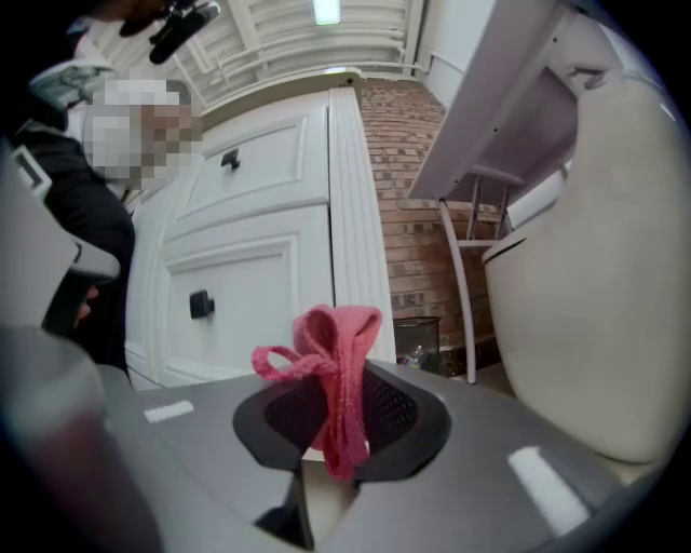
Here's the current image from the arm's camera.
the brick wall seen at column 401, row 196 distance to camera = 70.3 centimeters
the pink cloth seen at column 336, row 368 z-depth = 9.2 centimeters
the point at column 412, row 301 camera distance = 59.8 centimeters
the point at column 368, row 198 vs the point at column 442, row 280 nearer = the point at column 368, row 198
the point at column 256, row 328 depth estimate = 14.4 centimeters
